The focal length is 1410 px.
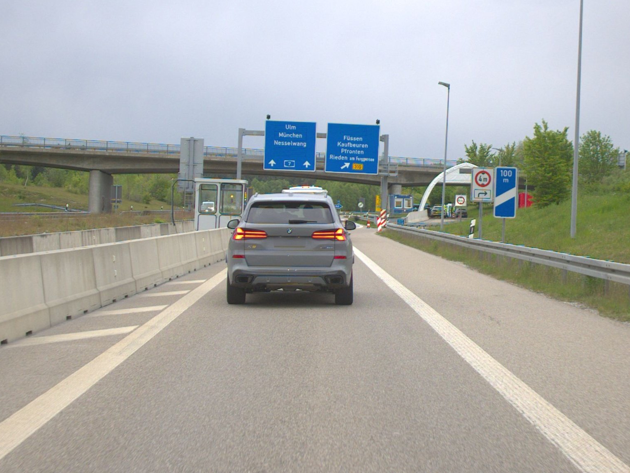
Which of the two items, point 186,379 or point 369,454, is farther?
point 186,379

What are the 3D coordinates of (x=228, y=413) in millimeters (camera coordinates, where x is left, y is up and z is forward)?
(646, -1307, 10473)

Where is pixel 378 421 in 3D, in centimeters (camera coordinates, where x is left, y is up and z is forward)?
(-46, -134, 1025)

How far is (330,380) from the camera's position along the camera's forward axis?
41.7ft

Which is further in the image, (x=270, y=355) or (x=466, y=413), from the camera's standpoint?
(x=270, y=355)

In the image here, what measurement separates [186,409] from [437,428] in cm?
199

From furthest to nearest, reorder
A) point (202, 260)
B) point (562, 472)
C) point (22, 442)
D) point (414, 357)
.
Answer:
point (202, 260) > point (414, 357) > point (22, 442) > point (562, 472)

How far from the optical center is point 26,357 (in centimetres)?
1410

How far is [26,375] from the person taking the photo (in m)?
12.8

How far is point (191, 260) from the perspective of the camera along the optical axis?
1236 inches

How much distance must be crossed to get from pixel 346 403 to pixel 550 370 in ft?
10.5

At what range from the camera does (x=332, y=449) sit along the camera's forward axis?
897 centimetres

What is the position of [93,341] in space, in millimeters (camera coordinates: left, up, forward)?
(2508, -1175, 15992)

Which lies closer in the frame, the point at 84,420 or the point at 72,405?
the point at 84,420

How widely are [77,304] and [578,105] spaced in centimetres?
2590

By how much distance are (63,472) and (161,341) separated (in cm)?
809

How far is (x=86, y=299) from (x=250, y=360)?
543 centimetres

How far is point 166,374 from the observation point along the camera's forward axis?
1304cm

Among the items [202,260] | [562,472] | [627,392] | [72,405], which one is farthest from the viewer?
[202,260]

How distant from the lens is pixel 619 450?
29.7 ft

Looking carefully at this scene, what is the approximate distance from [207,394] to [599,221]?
47.4m

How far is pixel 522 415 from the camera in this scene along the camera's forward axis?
1068cm

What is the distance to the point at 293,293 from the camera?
2125cm
